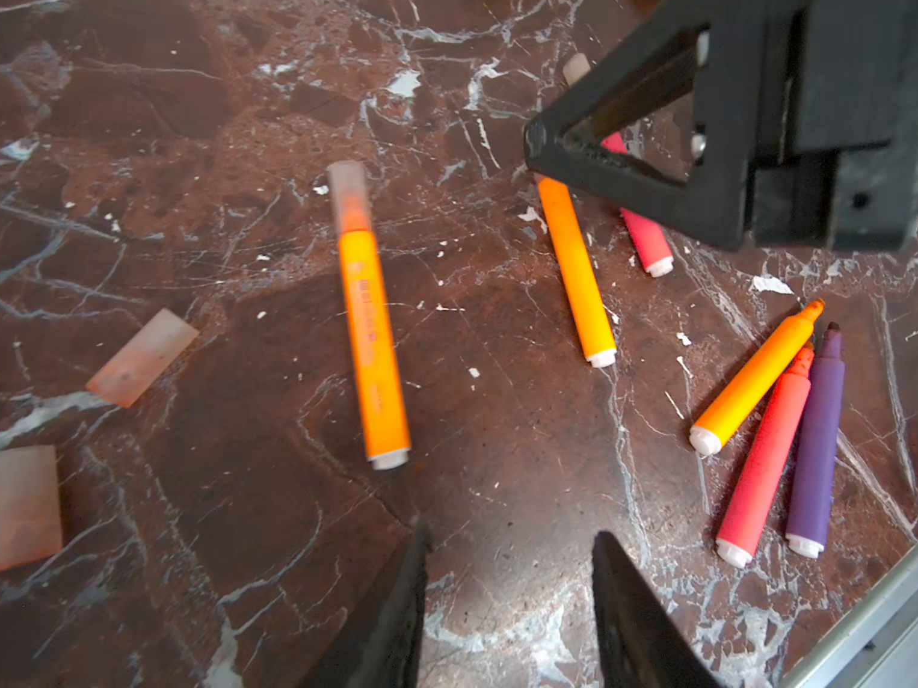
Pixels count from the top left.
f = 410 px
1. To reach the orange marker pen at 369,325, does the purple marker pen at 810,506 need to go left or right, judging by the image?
Left.
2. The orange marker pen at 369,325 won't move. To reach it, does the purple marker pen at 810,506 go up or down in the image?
Up.
